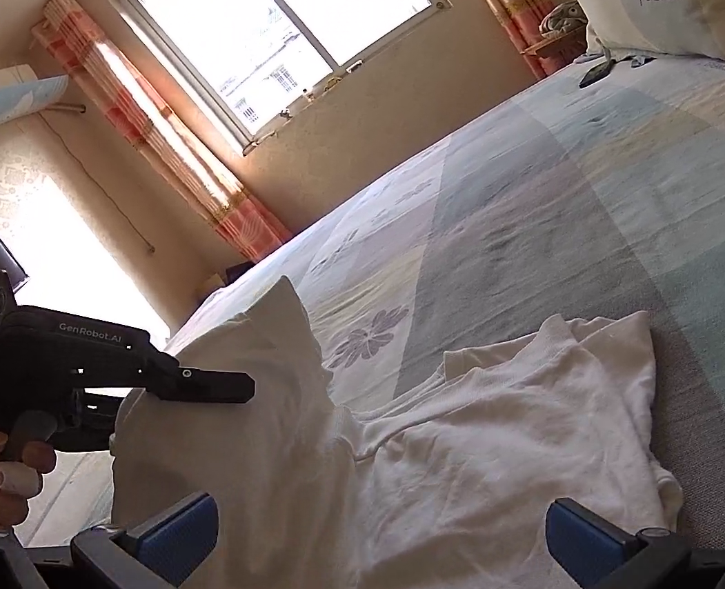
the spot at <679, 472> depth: 0.20 metres
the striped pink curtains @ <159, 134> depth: 2.65 metres
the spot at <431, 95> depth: 2.49 metres
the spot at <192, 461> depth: 0.25 metres
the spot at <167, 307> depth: 2.74 metres
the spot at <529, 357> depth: 0.34 metres
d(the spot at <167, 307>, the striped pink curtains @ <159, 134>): 0.98 metres
